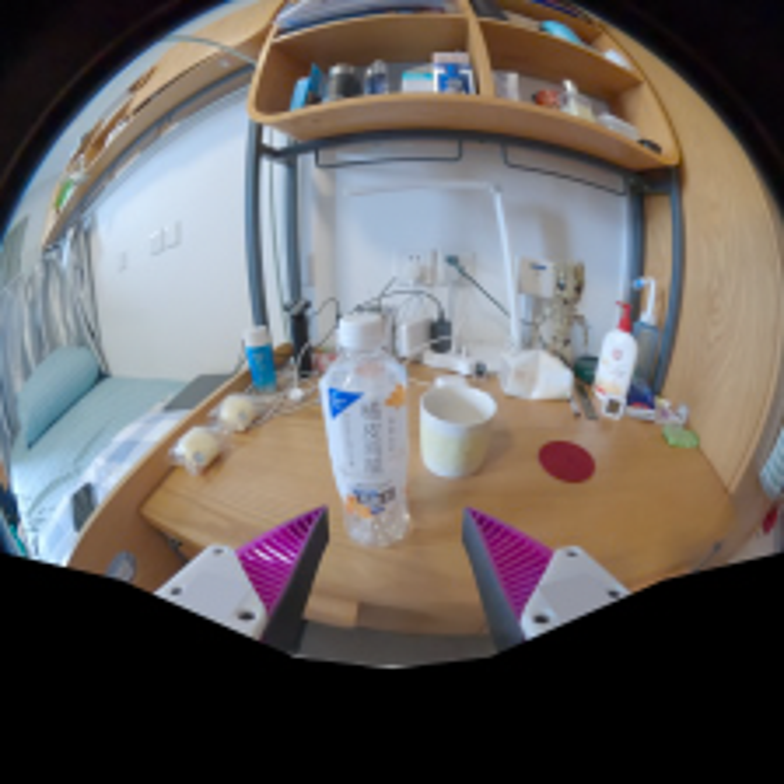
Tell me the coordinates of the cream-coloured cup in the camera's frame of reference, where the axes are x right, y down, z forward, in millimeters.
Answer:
79, 39, 305
